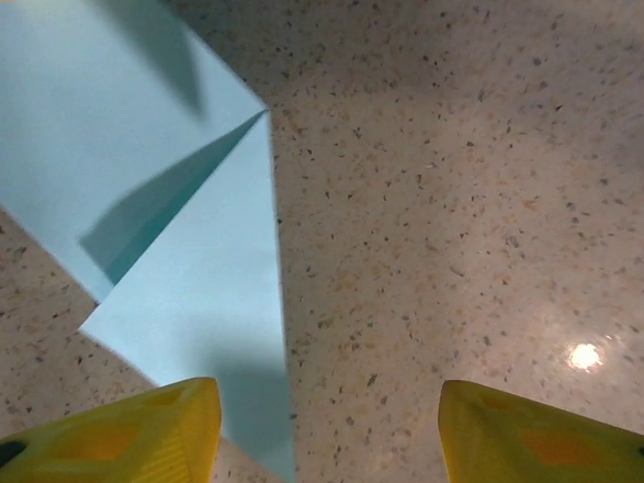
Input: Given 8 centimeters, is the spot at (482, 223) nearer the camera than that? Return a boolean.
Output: false
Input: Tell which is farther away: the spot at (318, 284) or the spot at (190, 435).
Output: The spot at (318, 284) lies farther out.
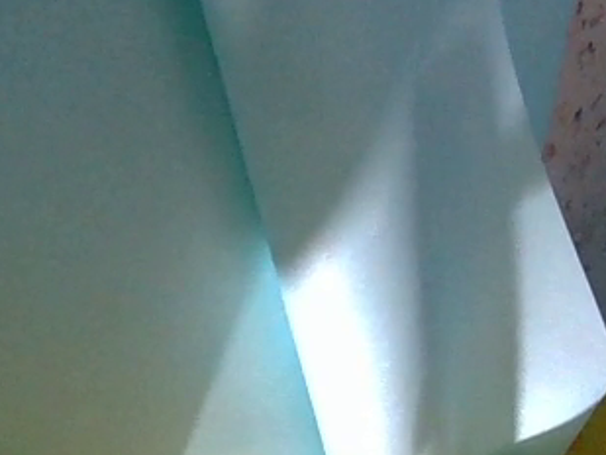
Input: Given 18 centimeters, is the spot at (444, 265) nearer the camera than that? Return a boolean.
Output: true
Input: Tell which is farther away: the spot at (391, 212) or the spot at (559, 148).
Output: The spot at (559, 148) lies farther out.
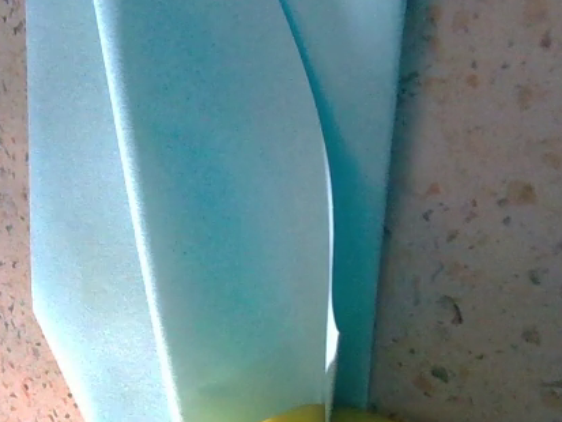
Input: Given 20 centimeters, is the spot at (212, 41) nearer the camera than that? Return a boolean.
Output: true
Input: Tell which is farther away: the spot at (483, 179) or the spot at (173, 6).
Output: The spot at (173, 6) lies farther out.
